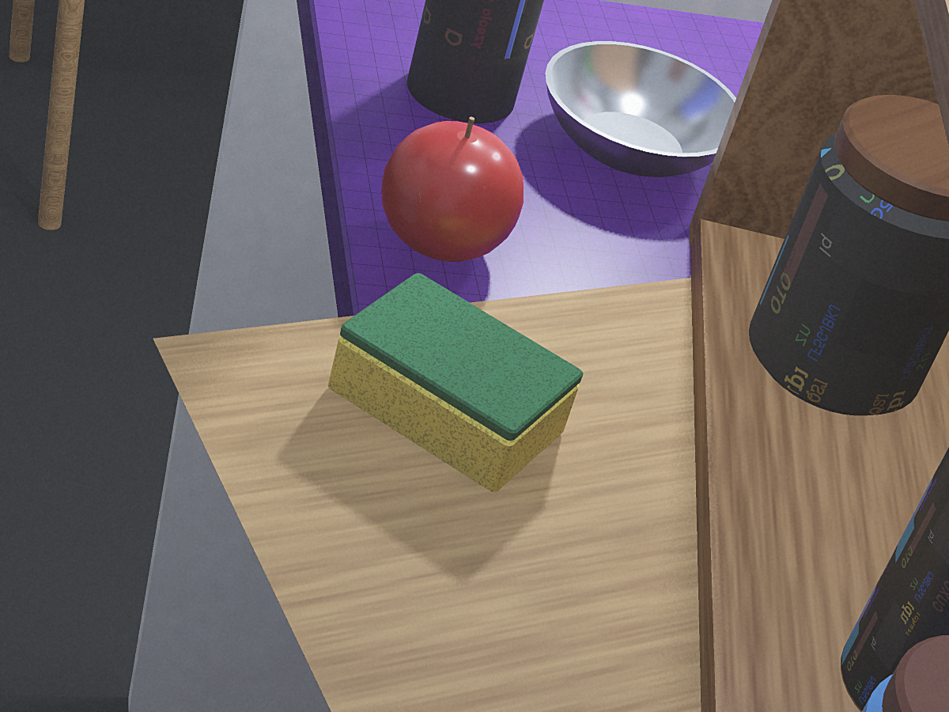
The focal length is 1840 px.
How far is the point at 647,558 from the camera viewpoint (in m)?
0.75

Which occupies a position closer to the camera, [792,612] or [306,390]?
[792,612]

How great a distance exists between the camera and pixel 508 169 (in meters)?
0.85

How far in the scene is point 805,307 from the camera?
79.8cm

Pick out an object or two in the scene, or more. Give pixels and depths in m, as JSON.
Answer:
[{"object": "bowl", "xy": [638, 107], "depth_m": 1.016}]

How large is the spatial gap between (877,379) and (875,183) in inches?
3.75

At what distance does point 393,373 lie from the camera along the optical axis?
2.485ft

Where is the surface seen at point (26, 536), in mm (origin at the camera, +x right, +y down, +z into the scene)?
(-452, 182, 1856)

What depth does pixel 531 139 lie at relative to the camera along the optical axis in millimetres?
978

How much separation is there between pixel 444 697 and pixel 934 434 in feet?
0.93

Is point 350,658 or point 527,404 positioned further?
point 527,404

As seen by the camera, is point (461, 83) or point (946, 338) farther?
point (461, 83)

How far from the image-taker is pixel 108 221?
2.29m

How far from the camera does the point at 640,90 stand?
1.02 m

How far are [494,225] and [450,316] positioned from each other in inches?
3.08

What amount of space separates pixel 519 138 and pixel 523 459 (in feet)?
0.87

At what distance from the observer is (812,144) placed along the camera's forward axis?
0.89 metres

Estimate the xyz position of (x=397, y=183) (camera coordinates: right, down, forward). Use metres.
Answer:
(-0.035, -0.079, 0.844)
